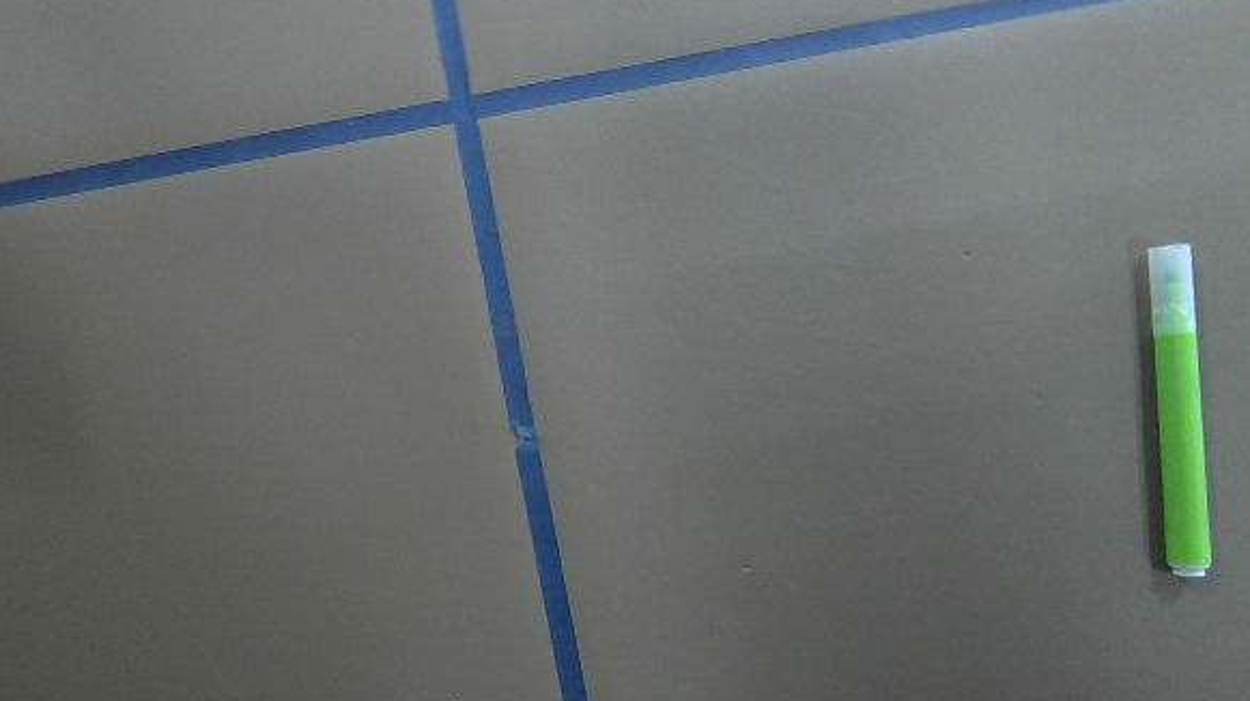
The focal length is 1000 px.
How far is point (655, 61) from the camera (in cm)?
41.0
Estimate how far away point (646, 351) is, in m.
0.406
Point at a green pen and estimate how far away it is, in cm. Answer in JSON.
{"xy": [1169, 261], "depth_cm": 40.6}
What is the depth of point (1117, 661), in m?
0.405
